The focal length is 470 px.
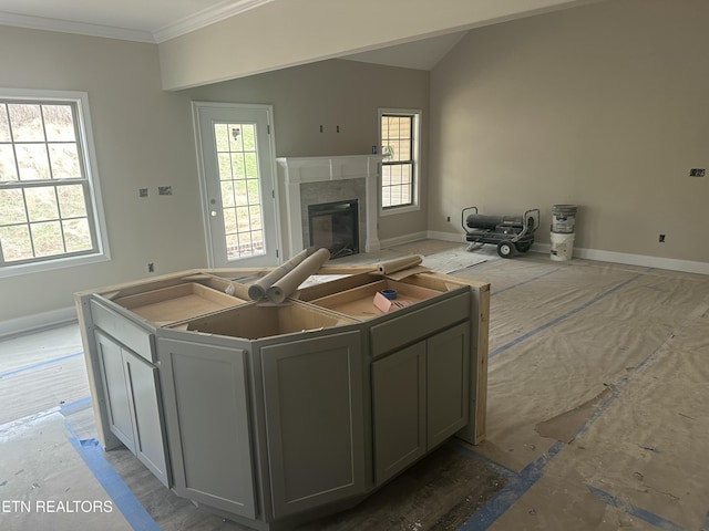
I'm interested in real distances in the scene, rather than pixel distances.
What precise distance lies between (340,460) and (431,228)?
284 inches

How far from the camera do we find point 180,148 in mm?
5426

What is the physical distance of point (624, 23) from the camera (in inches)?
245

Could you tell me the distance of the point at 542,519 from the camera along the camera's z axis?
2160mm

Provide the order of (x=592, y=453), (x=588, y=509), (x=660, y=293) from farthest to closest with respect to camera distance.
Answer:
(x=660, y=293)
(x=592, y=453)
(x=588, y=509)

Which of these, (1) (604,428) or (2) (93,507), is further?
(1) (604,428)

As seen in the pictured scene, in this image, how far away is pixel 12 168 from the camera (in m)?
4.42

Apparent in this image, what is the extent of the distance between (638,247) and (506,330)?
3.53m

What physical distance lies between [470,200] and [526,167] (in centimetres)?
113

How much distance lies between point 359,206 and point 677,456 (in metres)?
5.66

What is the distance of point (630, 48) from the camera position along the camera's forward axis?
6219mm

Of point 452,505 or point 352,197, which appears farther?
point 352,197

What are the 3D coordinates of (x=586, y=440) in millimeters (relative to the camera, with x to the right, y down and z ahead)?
(1352, 1023, 2748)

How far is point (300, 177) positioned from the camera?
6.62 m

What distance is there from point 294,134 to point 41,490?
5.17 meters

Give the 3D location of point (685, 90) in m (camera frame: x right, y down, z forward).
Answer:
(4.14, -2.20, 5.91)

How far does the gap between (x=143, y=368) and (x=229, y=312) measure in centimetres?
45

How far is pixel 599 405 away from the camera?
3.12m

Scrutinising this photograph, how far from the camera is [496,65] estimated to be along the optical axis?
7.49 metres

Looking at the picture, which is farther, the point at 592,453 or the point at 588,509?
the point at 592,453

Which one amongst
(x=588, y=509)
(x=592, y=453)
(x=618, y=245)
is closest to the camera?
(x=588, y=509)

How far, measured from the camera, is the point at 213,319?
2.21 m

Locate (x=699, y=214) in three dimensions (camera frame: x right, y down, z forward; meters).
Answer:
(4.44, -0.66, 6.06)
